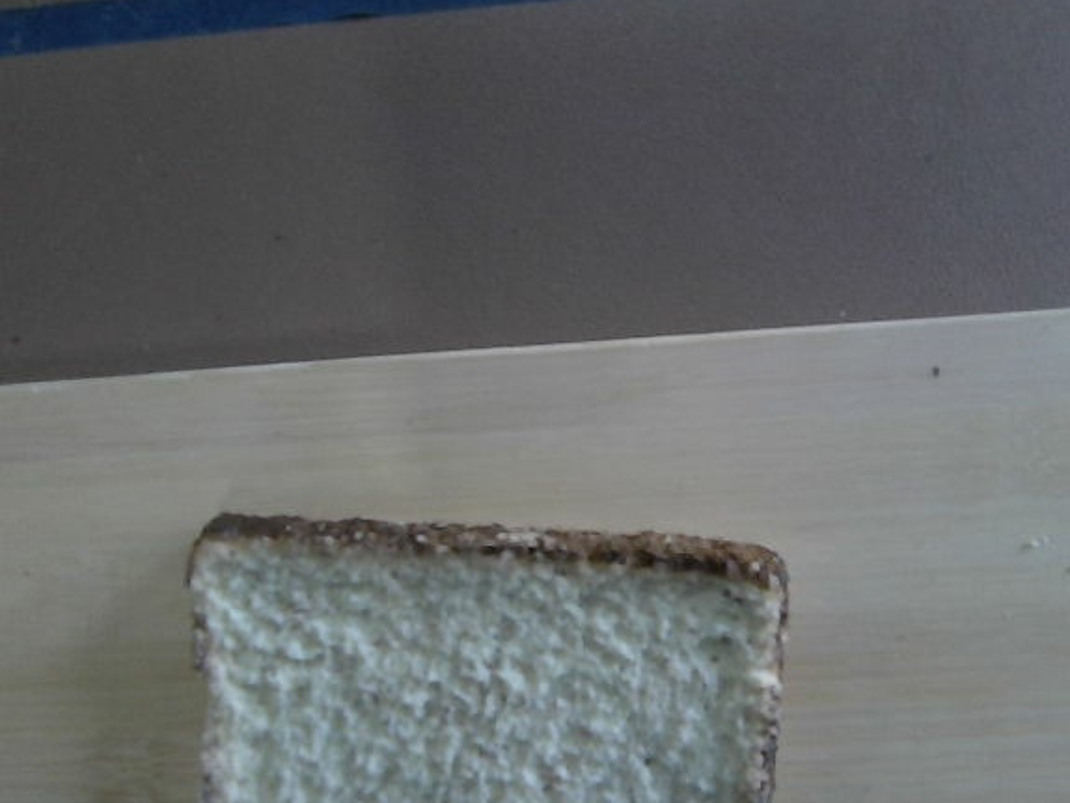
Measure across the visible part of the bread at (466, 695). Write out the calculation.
Actual span ≈ 10.3 cm
Opposite edges: (211, 695), (778, 695)
Apparent span = 778 − 211 = 567 px
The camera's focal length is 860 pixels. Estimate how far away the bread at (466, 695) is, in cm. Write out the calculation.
Distance = focal length × actual span ÷ apparent span = 860 × 10.3 ÷ 567 = 15.6 cm
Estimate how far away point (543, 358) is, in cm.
16.9
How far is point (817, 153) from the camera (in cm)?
17.8
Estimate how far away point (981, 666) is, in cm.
16.2
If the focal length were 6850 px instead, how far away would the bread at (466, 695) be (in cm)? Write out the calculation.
Distance = focal length × actual span ÷ apparent span = 6850 × 10.3 ÷ 567 = 124.4 cm
